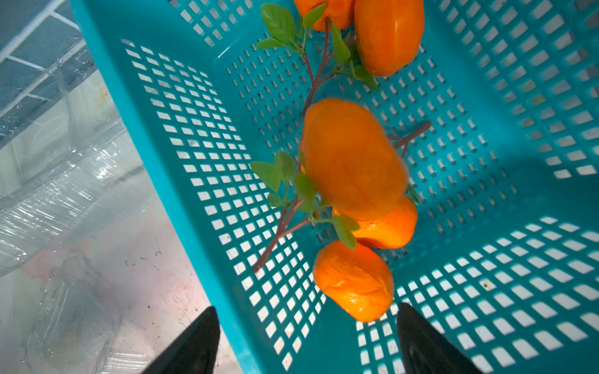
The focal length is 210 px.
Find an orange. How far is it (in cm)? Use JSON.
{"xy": [352, 274], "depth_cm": 14.2}
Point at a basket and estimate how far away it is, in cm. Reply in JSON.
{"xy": [498, 273], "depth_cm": 14.7}
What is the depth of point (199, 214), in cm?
13.5
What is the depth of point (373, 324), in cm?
16.5
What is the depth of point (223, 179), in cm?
16.9
